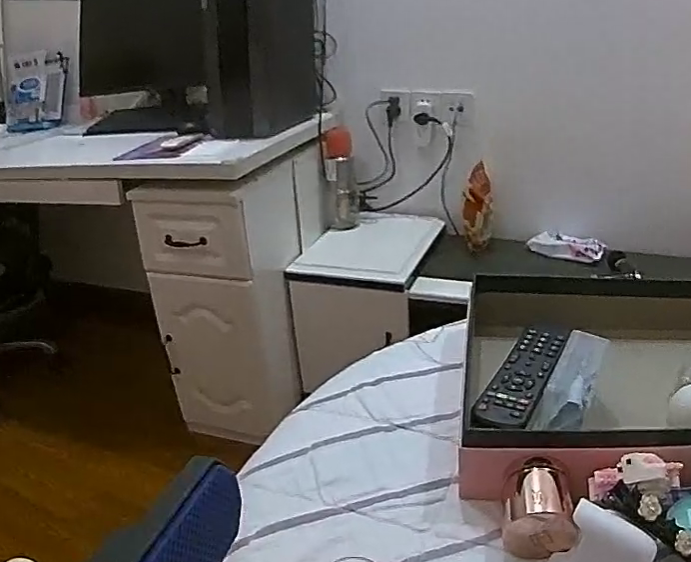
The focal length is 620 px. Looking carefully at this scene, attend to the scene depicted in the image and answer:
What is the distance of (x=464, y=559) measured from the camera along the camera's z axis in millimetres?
343

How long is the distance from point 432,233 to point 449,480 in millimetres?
1224

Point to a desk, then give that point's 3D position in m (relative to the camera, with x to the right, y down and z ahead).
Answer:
[125, 166], at (-0.509, -0.252, 1.324)

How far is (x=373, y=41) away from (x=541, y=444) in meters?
1.394

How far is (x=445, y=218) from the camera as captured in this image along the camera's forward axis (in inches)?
65.73

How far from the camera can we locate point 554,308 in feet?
1.860

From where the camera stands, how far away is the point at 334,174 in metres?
1.593

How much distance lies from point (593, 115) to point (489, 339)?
1079 mm

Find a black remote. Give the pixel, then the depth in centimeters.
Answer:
(517, 391), 47.0 centimeters

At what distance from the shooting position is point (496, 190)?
5.209ft

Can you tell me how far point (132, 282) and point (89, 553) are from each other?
3.884 feet

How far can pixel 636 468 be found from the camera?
0.322m

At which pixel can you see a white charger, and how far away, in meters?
[597,551], 0.296 meters

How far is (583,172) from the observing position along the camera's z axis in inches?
58.37

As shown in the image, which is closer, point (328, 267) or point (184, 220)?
point (184, 220)

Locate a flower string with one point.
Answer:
[687, 541]

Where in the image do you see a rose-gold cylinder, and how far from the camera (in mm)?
(537, 506), 329 mm

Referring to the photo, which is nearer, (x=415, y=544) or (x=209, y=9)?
(x=415, y=544)

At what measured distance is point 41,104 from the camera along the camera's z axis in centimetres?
200.3

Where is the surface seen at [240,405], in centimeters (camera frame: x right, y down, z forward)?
(-27.0, 30.5, 150.7)

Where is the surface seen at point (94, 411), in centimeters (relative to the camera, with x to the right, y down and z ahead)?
(-76.3, 37.4, 170.2)

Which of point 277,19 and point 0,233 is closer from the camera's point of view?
point 277,19
